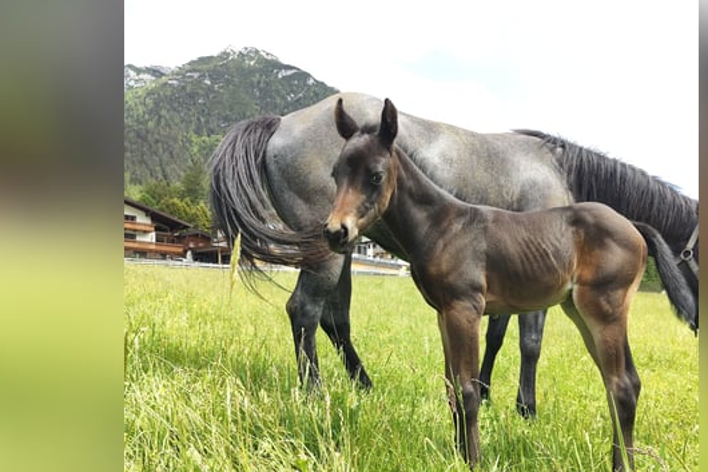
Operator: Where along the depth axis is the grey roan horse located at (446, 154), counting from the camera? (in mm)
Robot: Roughly 2570 mm from the viewpoint.
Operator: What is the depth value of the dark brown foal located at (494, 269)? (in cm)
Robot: Its depth is about 187.1 cm.
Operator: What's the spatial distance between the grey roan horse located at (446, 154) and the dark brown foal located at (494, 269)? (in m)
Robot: Roughly 0.865 m in a straight line.
